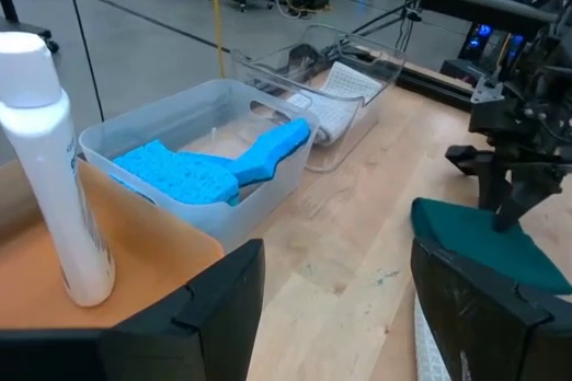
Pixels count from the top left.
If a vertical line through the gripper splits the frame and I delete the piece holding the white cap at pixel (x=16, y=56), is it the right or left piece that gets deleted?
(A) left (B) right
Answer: (A) left
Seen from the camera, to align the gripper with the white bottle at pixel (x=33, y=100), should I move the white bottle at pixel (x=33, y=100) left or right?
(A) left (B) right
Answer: (B) right
